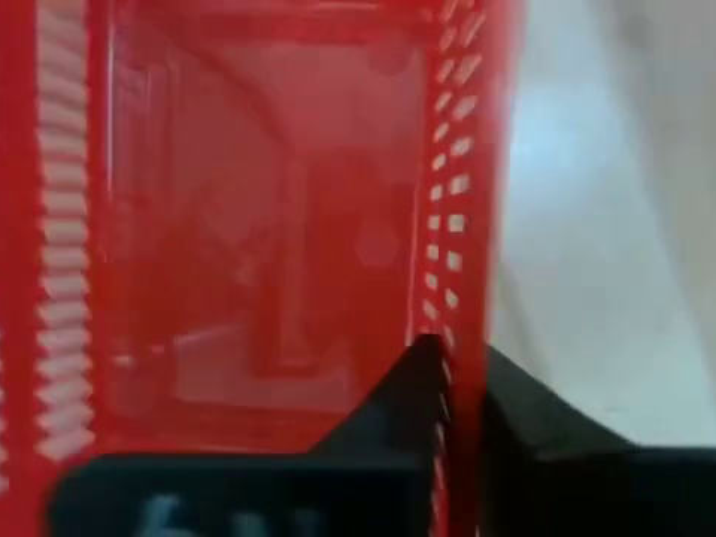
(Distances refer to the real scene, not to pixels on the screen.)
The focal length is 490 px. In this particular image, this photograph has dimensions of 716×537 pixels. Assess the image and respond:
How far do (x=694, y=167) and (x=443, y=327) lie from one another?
89mm

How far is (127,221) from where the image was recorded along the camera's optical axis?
0.472ft

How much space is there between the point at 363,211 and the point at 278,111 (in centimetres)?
3.7

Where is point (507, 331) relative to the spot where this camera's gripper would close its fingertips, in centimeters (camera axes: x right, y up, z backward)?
(2.5, 0.1, -2.9)

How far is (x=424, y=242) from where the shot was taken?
130mm

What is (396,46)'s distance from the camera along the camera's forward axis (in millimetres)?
131

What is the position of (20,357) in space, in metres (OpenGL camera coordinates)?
(-0.090, -0.024, -0.134)

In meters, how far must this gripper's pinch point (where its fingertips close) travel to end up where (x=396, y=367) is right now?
0.026

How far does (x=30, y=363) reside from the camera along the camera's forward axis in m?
0.136

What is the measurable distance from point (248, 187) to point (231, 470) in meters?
0.113

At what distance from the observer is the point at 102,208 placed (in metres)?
0.145

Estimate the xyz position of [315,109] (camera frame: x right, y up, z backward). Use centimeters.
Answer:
(-1.2, 4.4, -13.5)

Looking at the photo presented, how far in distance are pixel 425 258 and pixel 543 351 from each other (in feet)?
0.148

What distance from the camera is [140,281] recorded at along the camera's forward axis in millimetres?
145

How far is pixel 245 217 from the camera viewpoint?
0.139 meters

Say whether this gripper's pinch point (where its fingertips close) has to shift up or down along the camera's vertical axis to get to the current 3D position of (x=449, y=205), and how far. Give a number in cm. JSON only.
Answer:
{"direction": "up", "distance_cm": 3.4}

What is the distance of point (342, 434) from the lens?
0.204ft

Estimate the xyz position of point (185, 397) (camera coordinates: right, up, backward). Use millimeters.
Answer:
(-51, -38, -146)

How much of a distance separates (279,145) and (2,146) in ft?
0.227

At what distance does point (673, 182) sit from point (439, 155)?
6.8cm

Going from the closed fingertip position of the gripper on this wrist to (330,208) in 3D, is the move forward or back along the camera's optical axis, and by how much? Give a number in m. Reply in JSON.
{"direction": "forward", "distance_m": 0.028}

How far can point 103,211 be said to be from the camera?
5.69 inches
